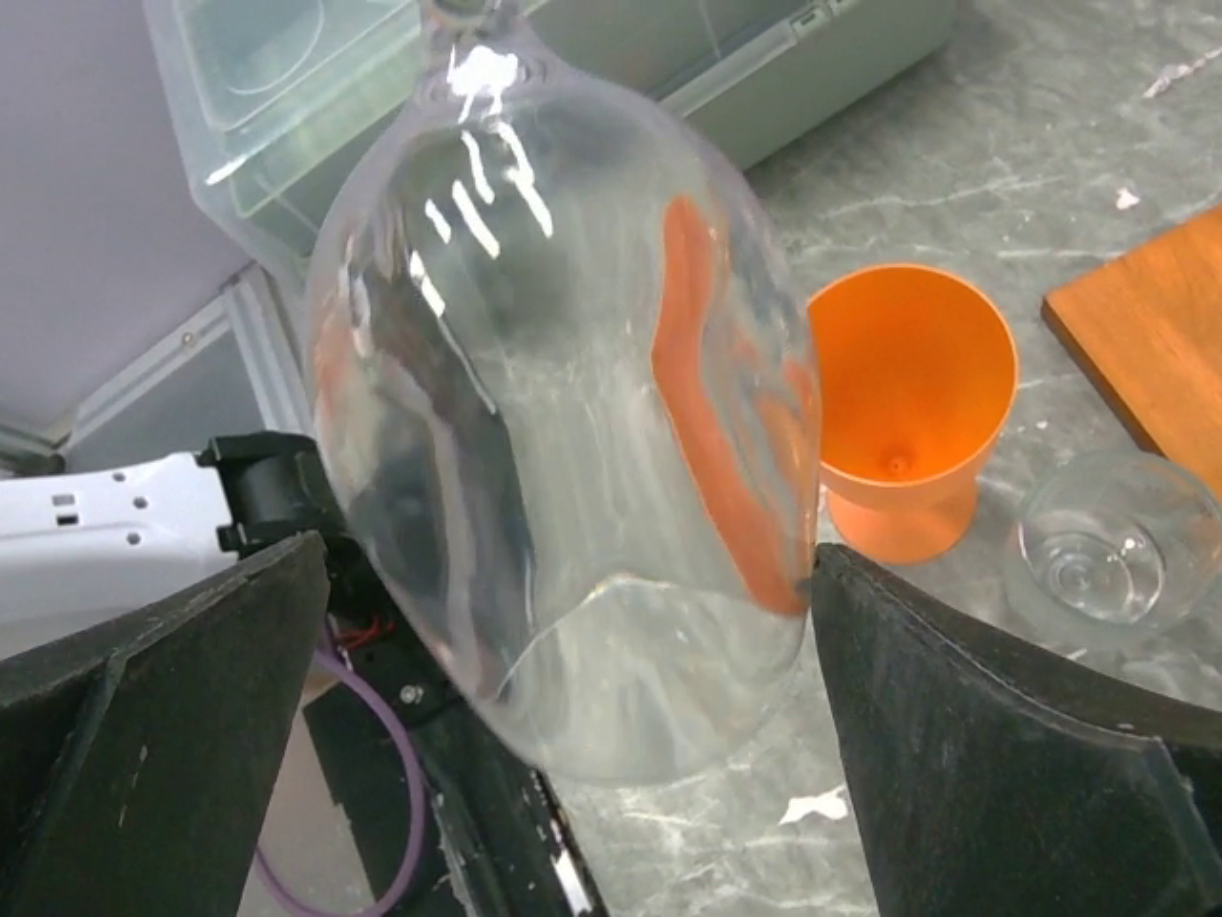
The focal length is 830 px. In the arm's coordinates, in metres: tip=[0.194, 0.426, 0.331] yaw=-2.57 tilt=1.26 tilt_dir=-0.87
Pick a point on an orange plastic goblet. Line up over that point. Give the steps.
Orange plastic goblet: at (902, 405)
Going straight down, the gripper lands at: (563, 558)
Error right in the image ≈ 0.060 m
Error up in the image ≈ 0.117 m
Image right, in the arm's axes = (cos(yaw), sin(yaw)) = (cos(-2.57), sin(-2.57)) = (-0.841, -0.541)
Image up, in the arm's axes = (-sin(yaw), cos(yaw)) = (0.541, -0.841)
Move = error right × image right + error up × image up = 0.060 × (-0.841, -0.541) + 0.117 × (0.541, -0.841) = (0.013, -0.131) m
Target = tip + move = (0.194, 0.426) + (0.013, -0.131) = (0.207, 0.295) m
Length of the move = √(0.013² + (-0.131)²) = 0.132 m
Lined up already (within 0.02 m)? 0.132 ≥ 0.02, so no
